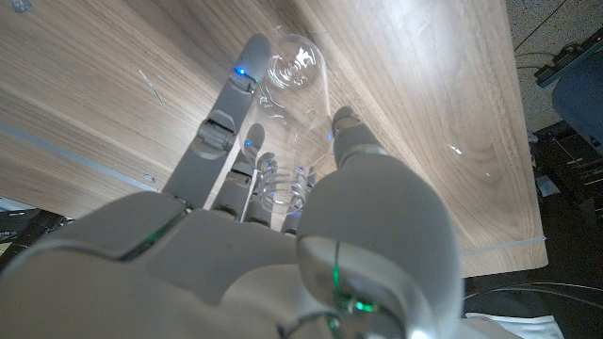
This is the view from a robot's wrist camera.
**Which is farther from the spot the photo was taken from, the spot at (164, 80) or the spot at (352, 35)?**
The spot at (164, 80).

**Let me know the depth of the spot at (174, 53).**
Approximately 0.195 m.

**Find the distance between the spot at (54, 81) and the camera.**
Approximately 0.222 m.

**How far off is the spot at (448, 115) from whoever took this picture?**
Approximately 0.228 m.

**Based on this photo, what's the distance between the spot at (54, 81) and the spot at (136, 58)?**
Approximately 0.106 m.

